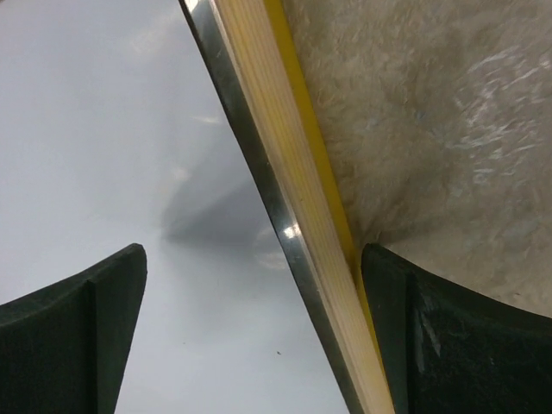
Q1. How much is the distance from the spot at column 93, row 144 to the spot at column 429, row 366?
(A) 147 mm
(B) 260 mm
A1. (A) 147 mm

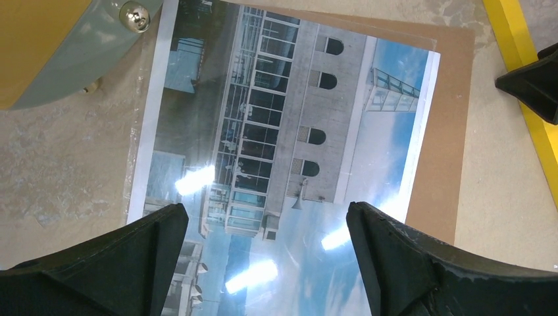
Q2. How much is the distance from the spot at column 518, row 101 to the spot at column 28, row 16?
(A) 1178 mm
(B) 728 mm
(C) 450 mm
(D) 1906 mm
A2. (C) 450 mm

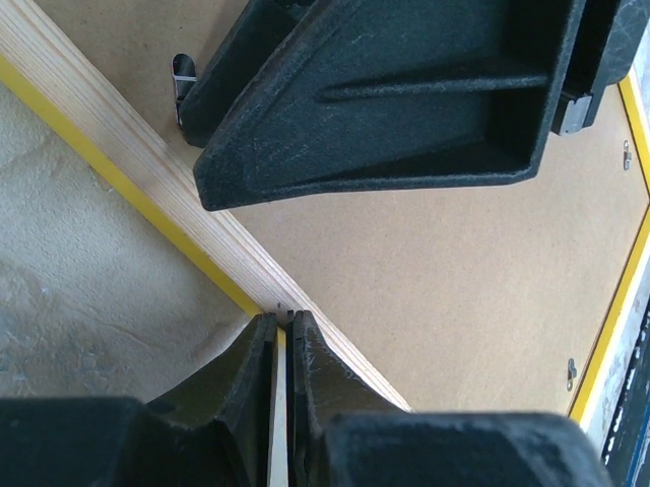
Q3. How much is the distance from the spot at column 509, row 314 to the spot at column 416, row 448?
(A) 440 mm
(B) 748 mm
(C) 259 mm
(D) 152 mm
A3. (C) 259 mm

